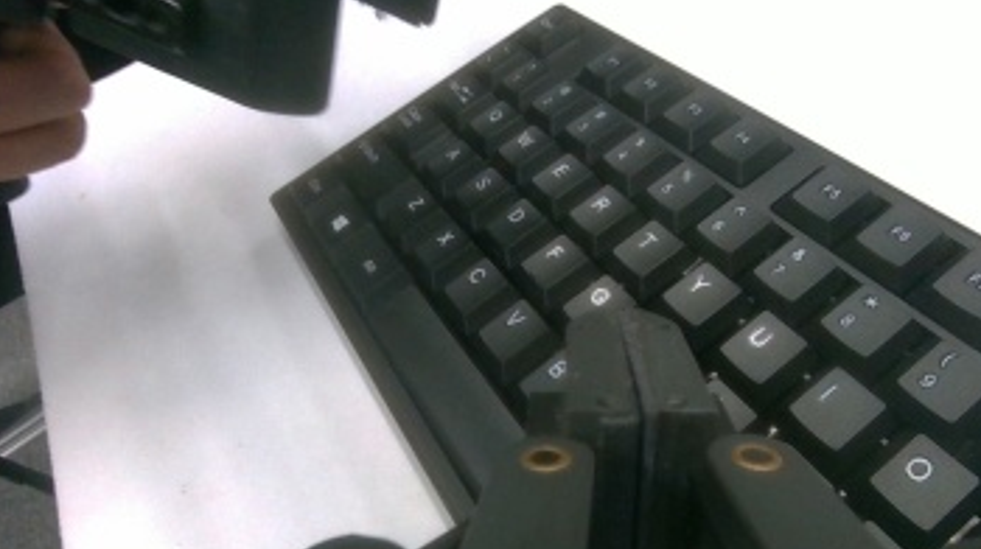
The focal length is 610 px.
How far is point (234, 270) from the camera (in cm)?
21.1
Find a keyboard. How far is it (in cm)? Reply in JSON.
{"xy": [573, 186], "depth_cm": 16.7}
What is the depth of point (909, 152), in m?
0.176
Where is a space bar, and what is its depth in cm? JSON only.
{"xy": [475, 427], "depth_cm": 13.7}
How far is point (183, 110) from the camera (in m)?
0.280
